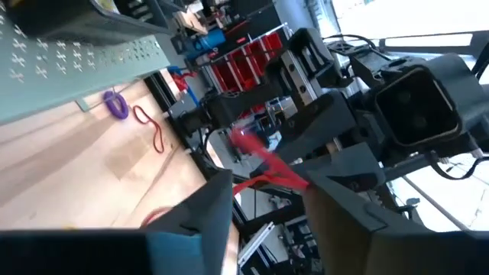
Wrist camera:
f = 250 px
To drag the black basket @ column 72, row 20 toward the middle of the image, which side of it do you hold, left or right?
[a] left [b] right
[b]
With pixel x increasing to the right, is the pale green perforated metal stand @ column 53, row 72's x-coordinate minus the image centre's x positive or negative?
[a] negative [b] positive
[a]
